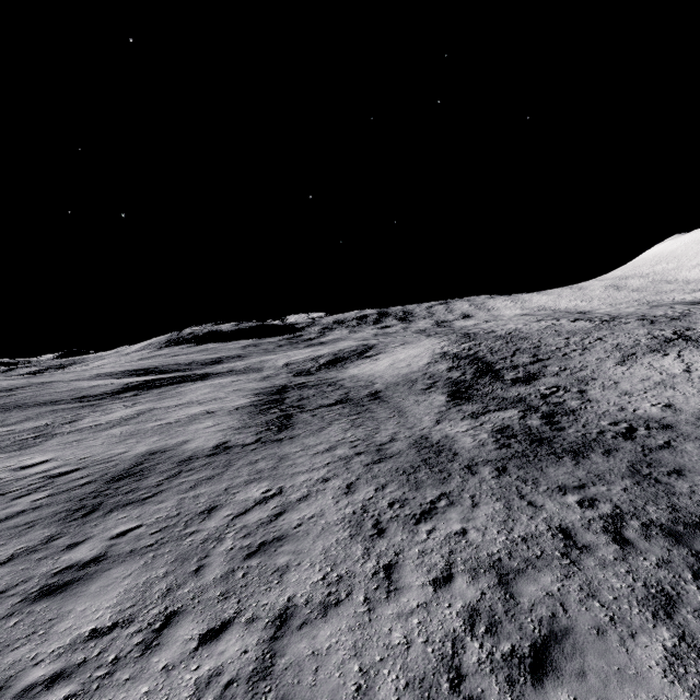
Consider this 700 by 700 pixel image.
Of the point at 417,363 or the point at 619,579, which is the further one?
the point at 417,363

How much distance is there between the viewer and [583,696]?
175 inches

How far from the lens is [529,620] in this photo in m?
5.63

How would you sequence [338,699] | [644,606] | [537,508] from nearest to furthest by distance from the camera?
[338,699]
[644,606]
[537,508]

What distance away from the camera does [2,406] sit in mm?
32688

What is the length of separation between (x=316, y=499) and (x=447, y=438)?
23.5 feet

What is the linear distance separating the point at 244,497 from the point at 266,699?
6.61 meters

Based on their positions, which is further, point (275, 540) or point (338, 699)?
point (275, 540)

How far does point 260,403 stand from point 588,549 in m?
21.0

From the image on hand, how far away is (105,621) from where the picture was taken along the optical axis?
638 cm

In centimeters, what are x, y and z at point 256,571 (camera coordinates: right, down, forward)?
(-198, 469, 741)

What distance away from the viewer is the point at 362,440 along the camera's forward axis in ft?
51.3

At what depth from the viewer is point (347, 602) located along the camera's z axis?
632 centimetres

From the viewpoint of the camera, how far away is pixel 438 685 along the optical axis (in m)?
4.73

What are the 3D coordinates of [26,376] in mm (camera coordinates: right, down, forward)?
(-63486, 5264, 68750)

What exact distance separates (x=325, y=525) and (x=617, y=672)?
5.98 meters

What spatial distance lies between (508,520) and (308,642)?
17.7 ft

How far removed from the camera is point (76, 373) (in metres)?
69.3

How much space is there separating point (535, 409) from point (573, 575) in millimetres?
14152

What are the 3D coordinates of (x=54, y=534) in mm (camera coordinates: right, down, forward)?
(-8242, 5134, 9750)

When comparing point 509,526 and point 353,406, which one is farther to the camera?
point 353,406

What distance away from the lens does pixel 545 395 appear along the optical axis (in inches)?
859

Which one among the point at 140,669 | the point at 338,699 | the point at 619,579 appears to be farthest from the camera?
the point at 619,579
